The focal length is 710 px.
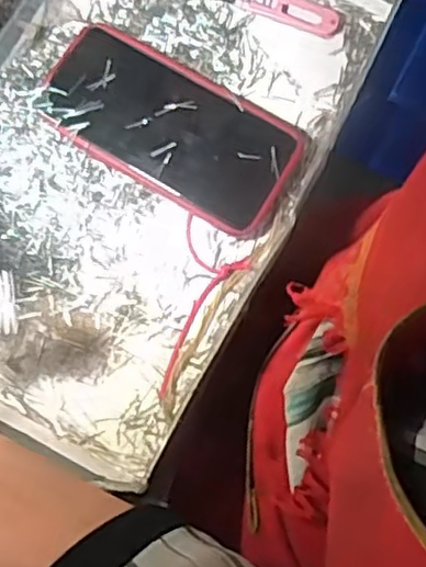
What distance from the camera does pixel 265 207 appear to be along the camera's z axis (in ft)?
1.403

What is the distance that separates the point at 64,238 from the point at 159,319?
0.250ft

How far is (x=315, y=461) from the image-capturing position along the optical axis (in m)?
0.332

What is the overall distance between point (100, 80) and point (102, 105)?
16 millimetres

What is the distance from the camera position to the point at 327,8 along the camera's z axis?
468 mm

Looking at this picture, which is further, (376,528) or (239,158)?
(239,158)

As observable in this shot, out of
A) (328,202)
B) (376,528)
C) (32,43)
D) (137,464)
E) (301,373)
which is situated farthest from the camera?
(328,202)

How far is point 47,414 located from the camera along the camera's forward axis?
0.407m

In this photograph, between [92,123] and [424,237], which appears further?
[92,123]

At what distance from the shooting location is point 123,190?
43.5 centimetres

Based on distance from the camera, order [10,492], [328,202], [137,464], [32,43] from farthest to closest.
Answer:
[328,202] → [32,43] → [137,464] → [10,492]

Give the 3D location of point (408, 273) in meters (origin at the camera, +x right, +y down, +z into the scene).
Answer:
(0.081, -0.004, 0.295)

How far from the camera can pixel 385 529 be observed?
0.740 ft

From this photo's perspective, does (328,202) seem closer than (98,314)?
No

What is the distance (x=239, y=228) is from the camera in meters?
0.424

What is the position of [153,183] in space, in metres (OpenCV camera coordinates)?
(-0.037, -0.061, 0.429)

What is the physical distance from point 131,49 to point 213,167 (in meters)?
0.094

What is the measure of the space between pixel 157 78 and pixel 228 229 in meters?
0.106

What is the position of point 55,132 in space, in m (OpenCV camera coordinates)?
(-0.097, -0.093, 0.429)

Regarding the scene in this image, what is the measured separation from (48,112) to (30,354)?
14.9 cm

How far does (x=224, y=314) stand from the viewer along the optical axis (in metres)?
0.425

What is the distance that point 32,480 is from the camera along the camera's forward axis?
0.296m

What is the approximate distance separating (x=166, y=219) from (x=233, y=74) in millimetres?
109
